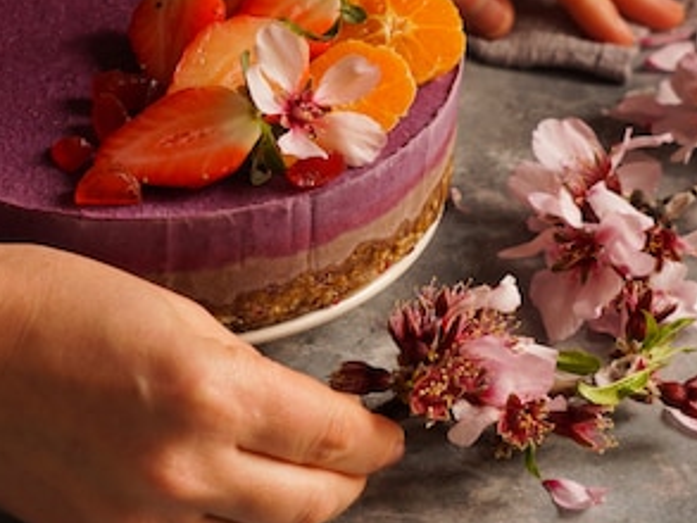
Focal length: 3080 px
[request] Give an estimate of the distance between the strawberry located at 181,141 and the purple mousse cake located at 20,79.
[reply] 6.2 centimeters.
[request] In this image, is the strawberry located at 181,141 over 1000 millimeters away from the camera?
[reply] Nope.
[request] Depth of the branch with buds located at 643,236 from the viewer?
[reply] 79.9 centimeters.
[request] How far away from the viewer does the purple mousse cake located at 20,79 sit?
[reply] 80.4 centimeters.
